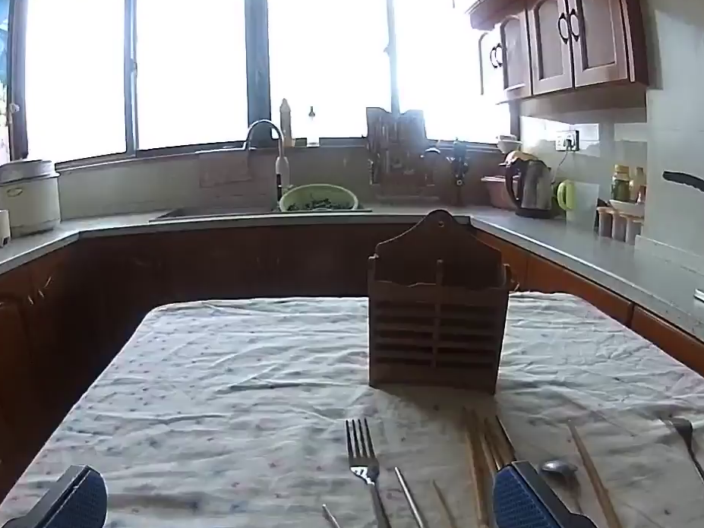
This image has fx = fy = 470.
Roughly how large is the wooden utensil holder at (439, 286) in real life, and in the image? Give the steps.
Physical size ≈ 19.4 cm
Edge pixels: (434, 385), (443, 210)
Size in pixels = √((443 − 434)² + (385 − 210)²) = 175 px
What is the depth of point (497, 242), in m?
1.35
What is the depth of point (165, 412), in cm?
46.1
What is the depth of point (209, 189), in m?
2.07
